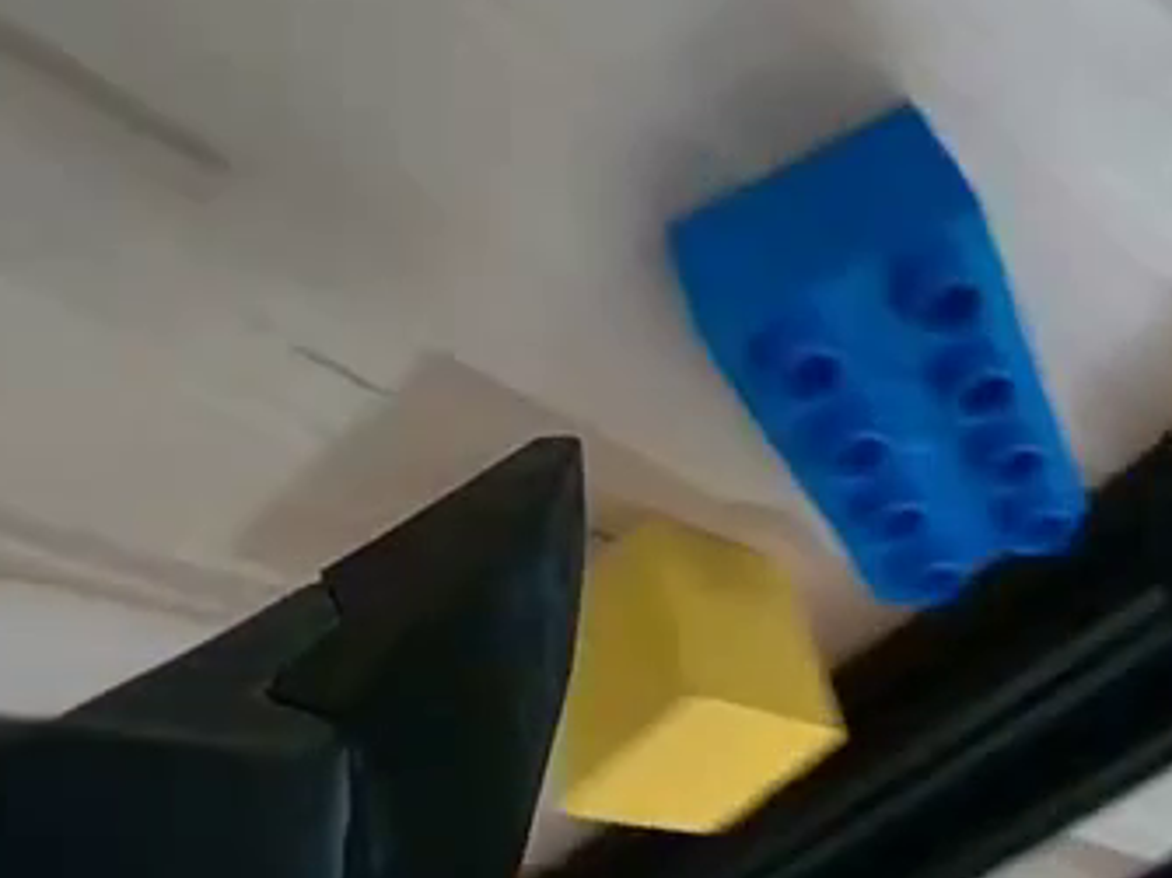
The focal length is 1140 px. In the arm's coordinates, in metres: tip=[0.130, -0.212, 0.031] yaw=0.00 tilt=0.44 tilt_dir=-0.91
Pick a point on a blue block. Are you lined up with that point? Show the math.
Blue block: at (893, 376)
Going straight down, the gripper lands at: (807, 379)
Gap right in the picture: about 0.010 m
Gap up in the picture: about -0.002 m
Picture right, in the arm's axes = (cos(yaw), sin(yaw)) = (cos(0.00), sin(0.00)) = (1.000, 0.000)
Picture up, in the arm's axes = (-sin(yaw), cos(yaw)) = (0.000, 1.000)
Move = gap right * picture right + gap up * picture up = 0.010 * (1.000, 0.000) + (-0.002) * (0.000, 1.000) = (0.010, -0.002) m
Goal = tip + move = (0.130, -0.212) + (0.010, -0.002) = (0.140, -0.214) m
Distance to move = sqrt(0.010^2 + (-0.002)^2) = 0.010 m
Lined up (within 0.02 m)? 0.010 < 0.02, so yes
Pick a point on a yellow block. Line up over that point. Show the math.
Yellow block: at (690, 687)
Going straight down, the gripper lands at: (807, 379)
Gap right in the picture: about -0.015 m
Gap up in the picture: about -0.048 m
Picture right, in the arm's axes = (cos(yaw), sin(yaw)) = (cos(0.00), sin(0.00)) = (1.000, 0.000)
Picture up, in the arm's axes = (-sin(yaw), cos(yaw)) = (0.000, 1.000)
Move = gap right * picture right + gap up * picture up = -0.015 * (1.000, 0.000) + (-0.048) * (0.000, 1.000) = (-0.015, -0.048) m
Goal = tip + move = (0.130, -0.212) + (-0.015, -0.048) = (0.115, -0.260) m
Distance to move = sqrt((-0.015)^2 + (-0.048)^2) = 0.050 m
Lined up before the move (within 0.02 m)? 0.050 >= 0.02, so no
